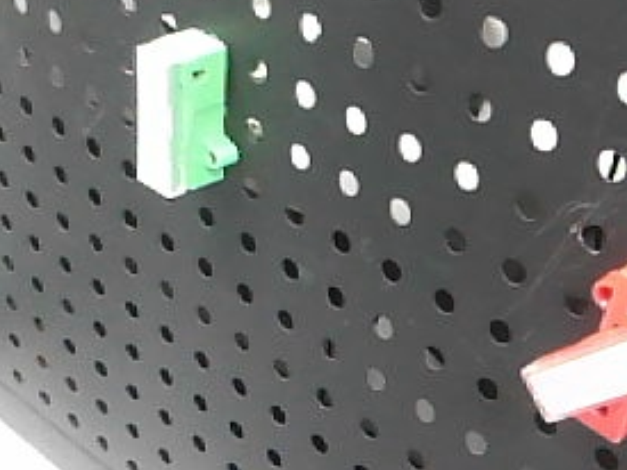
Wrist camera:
between point (x=484, y=448) and the red switch @ (x=621, y=359) which is further from camera

point (x=484, y=448)

Calculate the distance from point (x=311, y=345) to point (x=484, y=448).

roughly 5.6 centimeters

Is point (x=224, y=338) more than 77 centimeters from where the picture was taken?

no

What distance separates point (x=598, y=318) from the red switch @ (x=621, y=359)?

roughly 2.1 centimeters

So how far is point (x=224, y=338) from point (x=523, y=231)?

roughly 11.2 centimeters

For this image, determine the depth of point (x=311, y=345).

roughly 29.4 centimeters

How much farther than point (x=598, y=318) is point (x=231, y=23) from the camera?

roughly 5.5 centimeters

